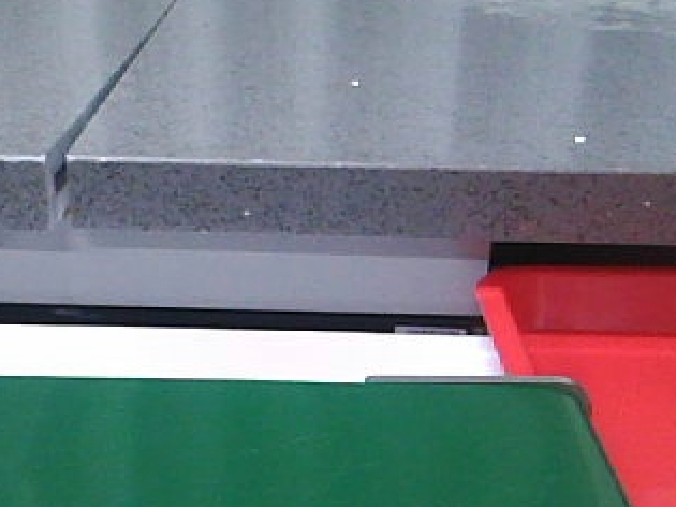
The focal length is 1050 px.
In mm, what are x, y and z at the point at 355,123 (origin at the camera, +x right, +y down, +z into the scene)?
(9, -70, 584)

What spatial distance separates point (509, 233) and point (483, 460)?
21.1 centimetres

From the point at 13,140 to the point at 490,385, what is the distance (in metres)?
0.29

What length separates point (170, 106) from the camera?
1.987 feet

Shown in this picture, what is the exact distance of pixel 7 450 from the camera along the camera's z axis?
0.33 meters

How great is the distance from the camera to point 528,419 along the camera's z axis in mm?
359

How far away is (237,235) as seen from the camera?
21.43 inches

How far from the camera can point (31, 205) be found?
0.52 m

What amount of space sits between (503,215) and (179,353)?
0.17 metres

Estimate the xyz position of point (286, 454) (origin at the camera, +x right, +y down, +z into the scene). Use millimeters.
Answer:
(-16, 64, 334)

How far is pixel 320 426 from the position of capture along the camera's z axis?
349 mm

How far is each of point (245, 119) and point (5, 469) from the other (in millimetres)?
307

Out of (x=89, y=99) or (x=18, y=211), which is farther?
(x=89, y=99)

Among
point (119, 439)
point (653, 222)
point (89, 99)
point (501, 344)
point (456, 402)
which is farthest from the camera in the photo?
point (89, 99)

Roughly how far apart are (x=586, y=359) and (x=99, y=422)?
285mm

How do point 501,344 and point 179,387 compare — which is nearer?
point 179,387

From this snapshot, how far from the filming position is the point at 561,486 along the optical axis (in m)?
0.33

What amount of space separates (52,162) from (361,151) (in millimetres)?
154

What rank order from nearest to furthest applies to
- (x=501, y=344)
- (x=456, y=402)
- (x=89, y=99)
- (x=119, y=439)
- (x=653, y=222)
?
(x=119, y=439) < (x=456, y=402) < (x=501, y=344) < (x=653, y=222) < (x=89, y=99)

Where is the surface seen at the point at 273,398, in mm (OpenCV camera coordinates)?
(-22, 50, 365)

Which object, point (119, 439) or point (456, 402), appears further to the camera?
point (456, 402)

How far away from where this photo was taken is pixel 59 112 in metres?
0.58

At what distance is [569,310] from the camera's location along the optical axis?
558mm
